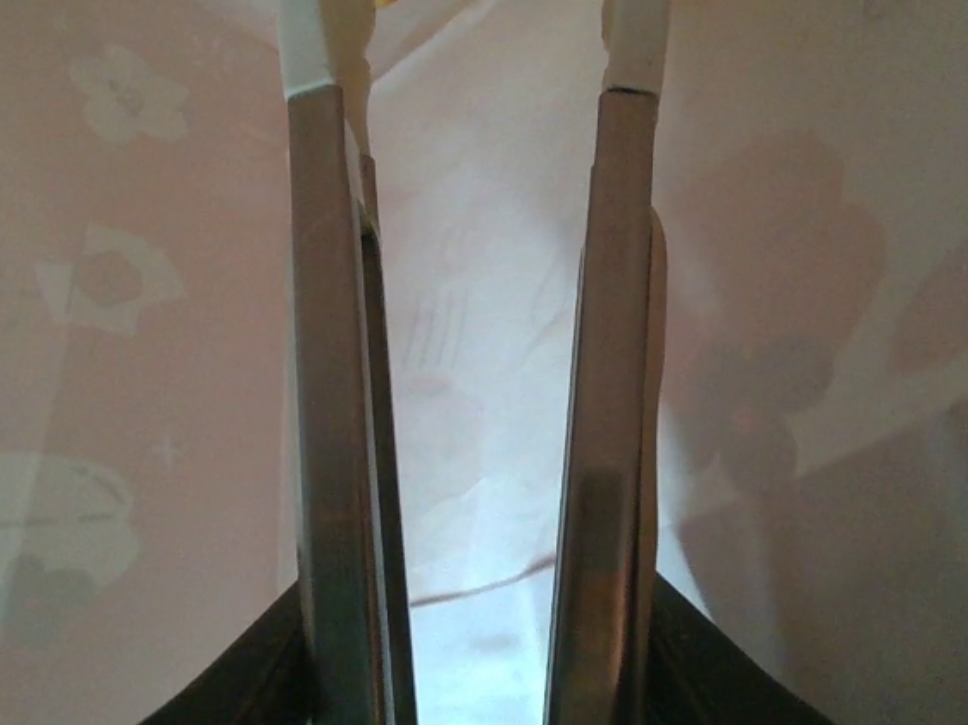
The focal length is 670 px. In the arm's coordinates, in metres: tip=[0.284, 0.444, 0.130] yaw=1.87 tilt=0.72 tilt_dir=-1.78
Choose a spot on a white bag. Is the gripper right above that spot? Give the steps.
White bag: at (477, 377)
Where the gripper would land: (728, 430)
Offset right in the image ≈ -0.086 m
Offset up in the image ≈ 0.008 m
Image right, in the arm's axes = (cos(yaw), sin(yaw)) = (cos(1.87), sin(1.87)) = (-0.295, 0.956)
Image up, in the arm's axes = (-sin(yaw), cos(yaw)) = (-0.956, -0.295)
Move = offset right × image right + offset up × image up = -0.086 × (-0.295, 0.956) + 0.008 × (-0.956, -0.295) = (0.018, -0.085) m
New position = tip + move = (0.284, 0.444) + (0.018, -0.085) = (0.302, 0.359) m
Length of the move = √(0.018² + (-0.085)²) = 0.087 m
Lined up (within 0.02 m)? 0.087 ≥ 0.02, so no
